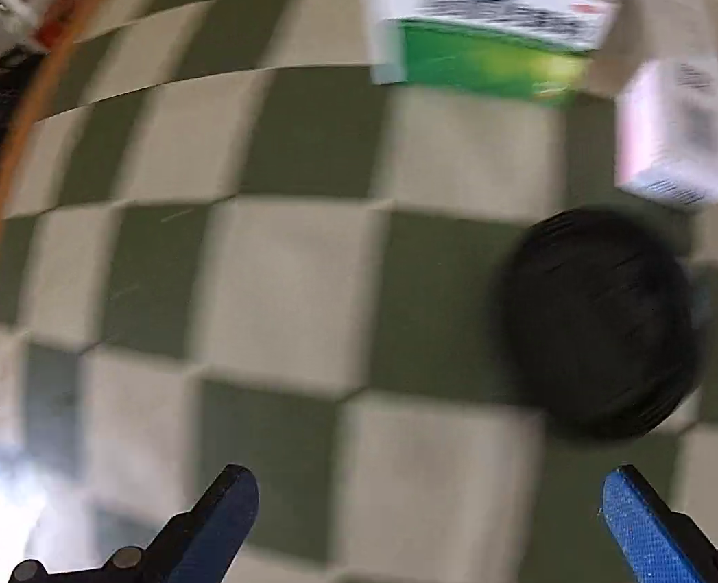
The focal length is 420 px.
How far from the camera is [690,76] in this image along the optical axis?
0.12 m

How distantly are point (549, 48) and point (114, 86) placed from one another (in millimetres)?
246

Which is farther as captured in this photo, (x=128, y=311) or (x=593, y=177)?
(x=128, y=311)

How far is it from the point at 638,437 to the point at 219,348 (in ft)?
0.56

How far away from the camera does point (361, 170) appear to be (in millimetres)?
168

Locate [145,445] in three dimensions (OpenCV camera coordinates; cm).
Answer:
(-10.1, 6.5, 16.4)

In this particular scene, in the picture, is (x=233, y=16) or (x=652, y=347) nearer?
(x=652, y=347)

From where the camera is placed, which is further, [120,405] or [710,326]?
[120,405]

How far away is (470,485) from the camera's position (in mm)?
138

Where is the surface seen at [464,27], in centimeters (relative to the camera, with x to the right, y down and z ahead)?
(3.5, -10.2, 13.3)

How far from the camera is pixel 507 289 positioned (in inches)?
5.71

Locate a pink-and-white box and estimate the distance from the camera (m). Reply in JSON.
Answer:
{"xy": [679, 140], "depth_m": 0.121}

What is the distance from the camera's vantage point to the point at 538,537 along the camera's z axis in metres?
0.13

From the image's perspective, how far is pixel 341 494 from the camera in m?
0.14

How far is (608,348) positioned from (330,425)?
109 mm

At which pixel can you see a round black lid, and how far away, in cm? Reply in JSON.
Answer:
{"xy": [603, 319], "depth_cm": 13.6}

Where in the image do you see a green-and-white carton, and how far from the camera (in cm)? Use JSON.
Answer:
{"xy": [480, 38], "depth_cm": 13.6}

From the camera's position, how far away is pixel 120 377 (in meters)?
0.17

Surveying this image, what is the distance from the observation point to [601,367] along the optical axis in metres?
0.13

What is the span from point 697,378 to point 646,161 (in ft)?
0.30
